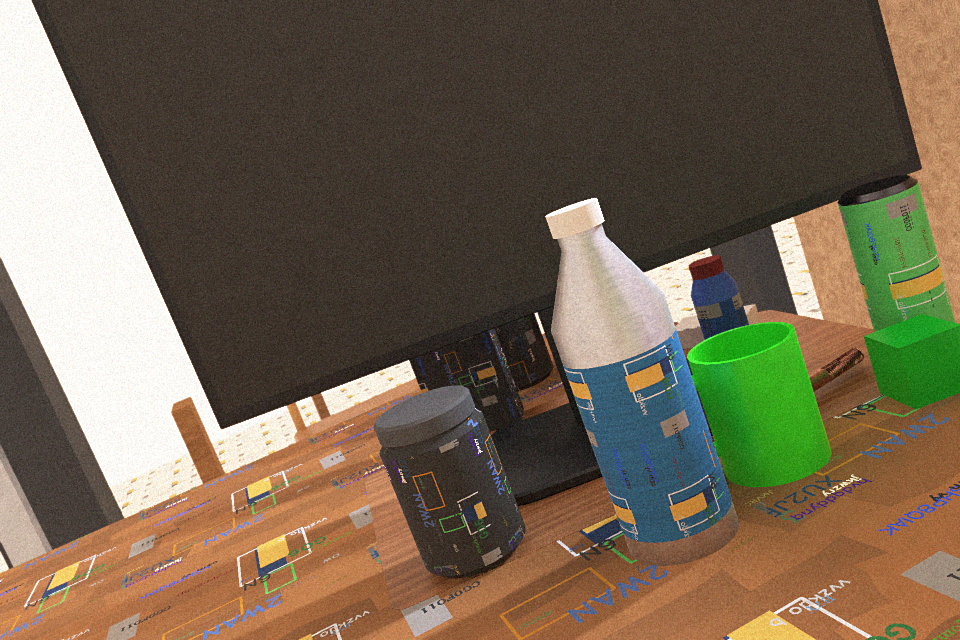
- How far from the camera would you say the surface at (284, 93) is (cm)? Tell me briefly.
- Maybe 64.0cm.
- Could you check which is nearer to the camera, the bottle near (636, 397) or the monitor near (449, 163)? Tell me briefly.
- Should be the bottle.
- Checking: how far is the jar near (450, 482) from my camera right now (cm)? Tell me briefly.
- Looks like 53.0cm.
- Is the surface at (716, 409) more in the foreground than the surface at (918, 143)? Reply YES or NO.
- YES.
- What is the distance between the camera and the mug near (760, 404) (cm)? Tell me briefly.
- About 50.8cm from the camera.
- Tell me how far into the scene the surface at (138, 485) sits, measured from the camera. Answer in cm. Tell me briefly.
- That's 460.1cm.
